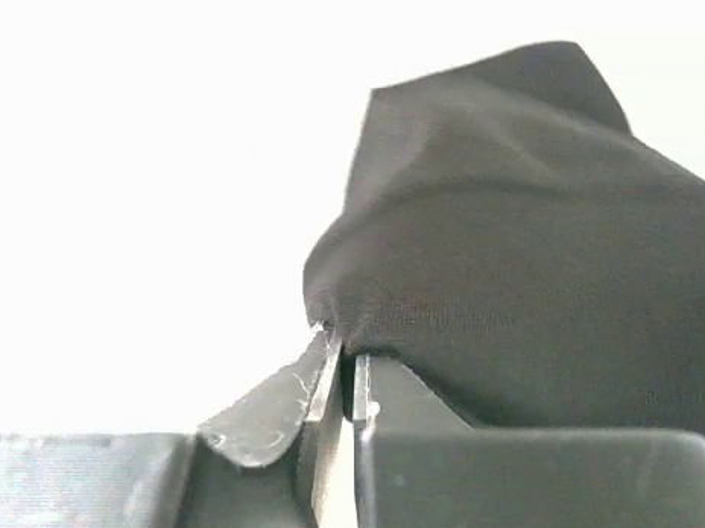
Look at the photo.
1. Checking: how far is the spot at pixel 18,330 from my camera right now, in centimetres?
~47.8 cm
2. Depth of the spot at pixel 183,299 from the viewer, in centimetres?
~40.4 cm
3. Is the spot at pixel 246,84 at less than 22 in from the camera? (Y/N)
Y
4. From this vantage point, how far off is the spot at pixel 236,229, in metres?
~0.384 m
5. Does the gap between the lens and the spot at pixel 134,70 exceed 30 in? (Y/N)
N
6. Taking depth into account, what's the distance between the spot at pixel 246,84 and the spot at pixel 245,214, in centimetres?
~8.2 cm
